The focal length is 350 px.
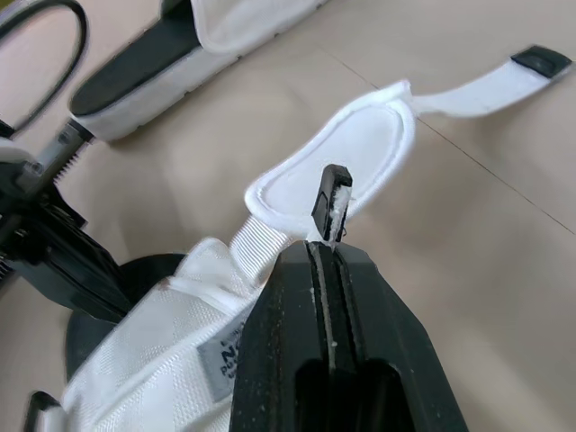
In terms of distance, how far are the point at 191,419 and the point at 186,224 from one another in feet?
0.46

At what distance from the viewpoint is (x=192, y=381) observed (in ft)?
0.33

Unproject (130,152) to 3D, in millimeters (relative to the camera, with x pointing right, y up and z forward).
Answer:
(-122, 52, 273)

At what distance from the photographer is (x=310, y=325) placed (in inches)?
2.39

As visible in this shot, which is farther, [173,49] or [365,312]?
[173,49]

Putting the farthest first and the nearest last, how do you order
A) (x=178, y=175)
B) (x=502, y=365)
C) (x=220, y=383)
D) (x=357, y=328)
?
(x=178, y=175) > (x=502, y=365) > (x=220, y=383) > (x=357, y=328)

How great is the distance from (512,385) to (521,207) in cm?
7.8

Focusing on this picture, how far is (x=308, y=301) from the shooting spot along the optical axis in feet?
0.21

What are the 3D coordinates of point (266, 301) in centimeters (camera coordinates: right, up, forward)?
(-0.4, -1.6, 6.9)

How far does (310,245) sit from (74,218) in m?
0.17

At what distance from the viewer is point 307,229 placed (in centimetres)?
12.4

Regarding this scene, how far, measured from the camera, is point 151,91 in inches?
10.12

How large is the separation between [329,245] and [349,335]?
3.1cm

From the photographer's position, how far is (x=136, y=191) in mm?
249

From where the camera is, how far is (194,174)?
0.24 meters

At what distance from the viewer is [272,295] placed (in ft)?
0.23

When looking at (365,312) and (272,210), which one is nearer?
(365,312)
